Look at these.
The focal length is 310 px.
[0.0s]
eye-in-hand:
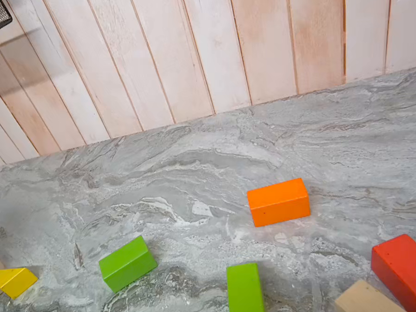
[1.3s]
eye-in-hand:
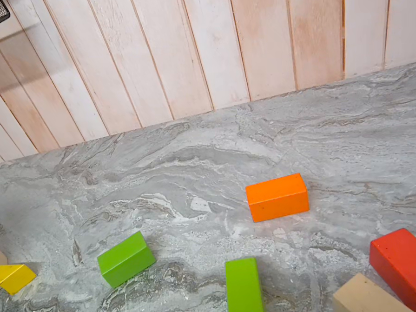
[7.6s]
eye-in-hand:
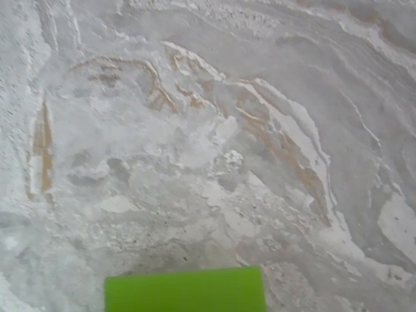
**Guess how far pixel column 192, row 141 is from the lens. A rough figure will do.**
17 centimeters

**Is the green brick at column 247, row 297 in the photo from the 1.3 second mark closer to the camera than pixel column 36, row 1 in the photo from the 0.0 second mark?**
Yes

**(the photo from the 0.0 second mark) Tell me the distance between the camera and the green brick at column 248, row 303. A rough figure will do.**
27 centimeters

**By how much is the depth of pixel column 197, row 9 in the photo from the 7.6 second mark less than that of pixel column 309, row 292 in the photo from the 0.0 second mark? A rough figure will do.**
9 centimeters

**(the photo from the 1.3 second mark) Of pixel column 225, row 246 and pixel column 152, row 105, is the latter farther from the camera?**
Yes

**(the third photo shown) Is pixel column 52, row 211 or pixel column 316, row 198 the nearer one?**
Pixel column 52, row 211

